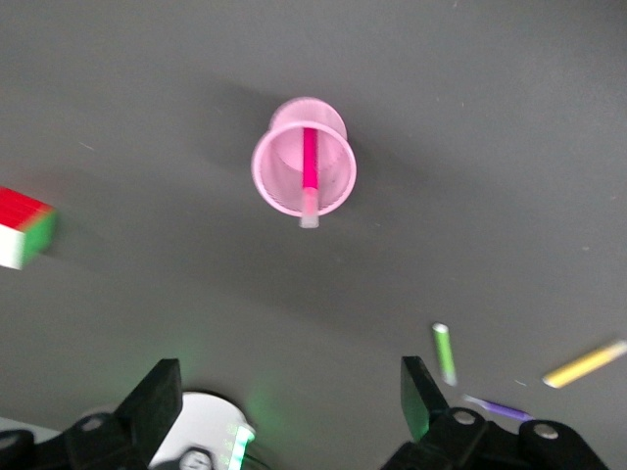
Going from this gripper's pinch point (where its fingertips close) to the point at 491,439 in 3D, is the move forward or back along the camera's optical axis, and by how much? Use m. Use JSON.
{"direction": "back", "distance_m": 0.064}

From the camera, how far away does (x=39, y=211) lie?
17.25 inches

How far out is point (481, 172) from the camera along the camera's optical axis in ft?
1.393

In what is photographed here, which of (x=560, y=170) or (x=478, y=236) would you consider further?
(x=478, y=236)

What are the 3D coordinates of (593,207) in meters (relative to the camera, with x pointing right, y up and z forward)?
(0.330, 0.038, 0.449)

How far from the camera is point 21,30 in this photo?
0.348 meters

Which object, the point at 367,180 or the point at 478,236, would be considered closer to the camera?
the point at 367,180

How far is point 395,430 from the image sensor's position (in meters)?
0.695

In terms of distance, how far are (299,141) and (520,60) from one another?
228 millimetres

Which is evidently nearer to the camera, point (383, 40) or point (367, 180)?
point (383, 40)

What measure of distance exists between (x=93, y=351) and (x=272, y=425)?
33.1cm

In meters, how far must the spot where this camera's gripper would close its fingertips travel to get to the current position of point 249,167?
0.300

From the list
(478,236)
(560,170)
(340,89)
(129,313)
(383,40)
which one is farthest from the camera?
(129,313)

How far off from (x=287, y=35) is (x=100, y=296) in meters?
0.421

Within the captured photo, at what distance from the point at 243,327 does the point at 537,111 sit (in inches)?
17.96

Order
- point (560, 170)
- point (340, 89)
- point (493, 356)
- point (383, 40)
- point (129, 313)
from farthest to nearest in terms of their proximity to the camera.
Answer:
1. point (493, 356)
2. point (129, 313)
3. point (560, 170)
4. point (340, 89)
5. point (383, 40)

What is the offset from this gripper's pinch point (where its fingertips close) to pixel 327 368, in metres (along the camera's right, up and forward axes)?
(0.028, -0.144, 0.439)

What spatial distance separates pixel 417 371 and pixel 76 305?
1.814 feet

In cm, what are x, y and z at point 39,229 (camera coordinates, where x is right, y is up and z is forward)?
(-32.8, 1.1, 44.6)

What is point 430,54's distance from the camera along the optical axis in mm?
359

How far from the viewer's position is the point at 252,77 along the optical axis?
0.370 metres

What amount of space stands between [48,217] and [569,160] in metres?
0.606

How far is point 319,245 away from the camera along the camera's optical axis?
1.566 ft

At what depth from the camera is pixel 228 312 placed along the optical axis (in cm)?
54.0

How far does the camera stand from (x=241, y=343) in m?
0.574

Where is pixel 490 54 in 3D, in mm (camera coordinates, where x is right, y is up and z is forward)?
(166, 176, 359)

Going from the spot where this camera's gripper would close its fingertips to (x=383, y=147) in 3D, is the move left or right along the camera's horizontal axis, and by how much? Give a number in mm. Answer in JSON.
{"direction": "right", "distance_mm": 82}
